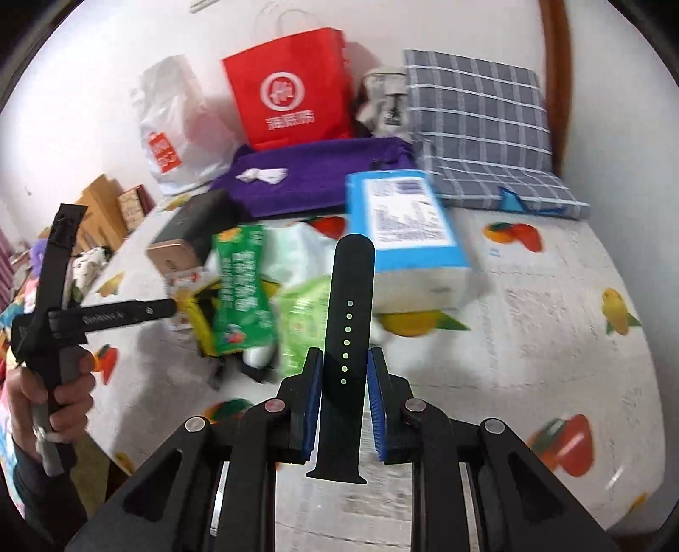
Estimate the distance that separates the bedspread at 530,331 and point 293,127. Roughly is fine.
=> Around 52 centimetres, point to point.
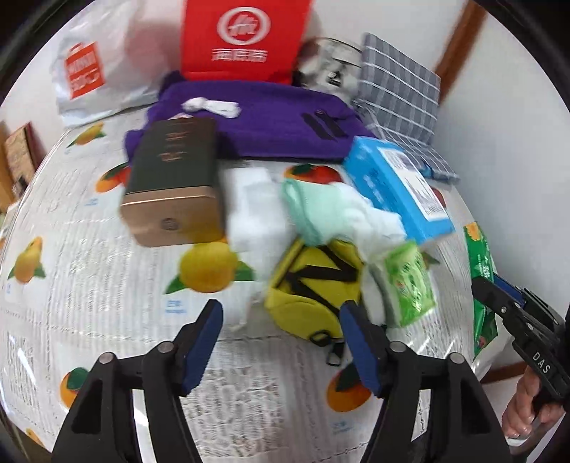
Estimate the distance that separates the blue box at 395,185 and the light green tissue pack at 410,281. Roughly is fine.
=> Around 11 centimetres, point to point.
